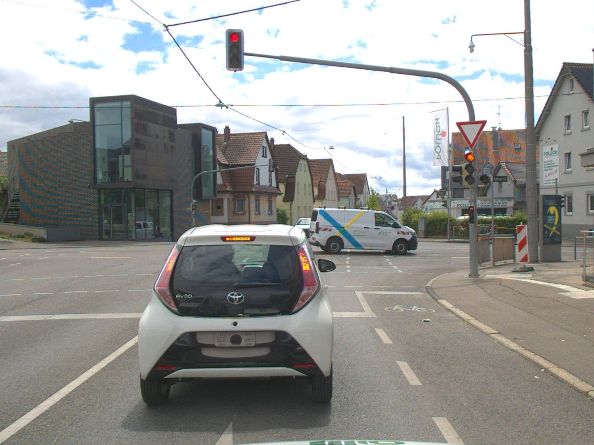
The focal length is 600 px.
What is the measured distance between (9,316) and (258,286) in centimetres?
718

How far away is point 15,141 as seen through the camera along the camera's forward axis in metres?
55.6

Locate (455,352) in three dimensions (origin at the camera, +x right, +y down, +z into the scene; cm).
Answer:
(191, 150, 716)

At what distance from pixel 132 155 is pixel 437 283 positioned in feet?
105

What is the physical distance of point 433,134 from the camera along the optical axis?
179ft

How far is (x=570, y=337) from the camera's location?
759 centimetres

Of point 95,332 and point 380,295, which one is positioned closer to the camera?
point 95,332

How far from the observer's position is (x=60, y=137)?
44739 millimetres

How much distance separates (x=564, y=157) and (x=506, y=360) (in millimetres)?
43787

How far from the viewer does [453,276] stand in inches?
638

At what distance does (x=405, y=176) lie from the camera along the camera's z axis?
57478mm

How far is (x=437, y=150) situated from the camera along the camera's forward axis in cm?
5376

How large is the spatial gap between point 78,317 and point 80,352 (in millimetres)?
2878

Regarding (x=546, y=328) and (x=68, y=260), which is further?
(x=68, y=260)

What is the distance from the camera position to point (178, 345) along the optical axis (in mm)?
4828

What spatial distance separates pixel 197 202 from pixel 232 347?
48.2 metres

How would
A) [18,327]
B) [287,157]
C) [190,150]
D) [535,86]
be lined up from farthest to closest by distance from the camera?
1. [287,157]
2. [190,150]
3. [535,86]
4. [18,327]

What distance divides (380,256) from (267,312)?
21.3 m

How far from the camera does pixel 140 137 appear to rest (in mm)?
42662

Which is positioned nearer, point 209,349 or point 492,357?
point 209,349

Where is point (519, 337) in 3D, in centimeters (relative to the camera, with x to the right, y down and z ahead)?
(294, 145, 782)

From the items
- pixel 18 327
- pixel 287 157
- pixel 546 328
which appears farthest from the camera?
pixel 287 157

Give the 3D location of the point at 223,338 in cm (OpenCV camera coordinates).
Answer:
(-59, 89, 486)
